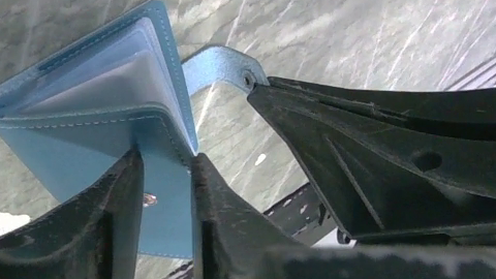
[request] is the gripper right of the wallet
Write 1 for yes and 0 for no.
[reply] 1
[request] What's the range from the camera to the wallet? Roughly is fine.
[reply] roughly 157 millimeters
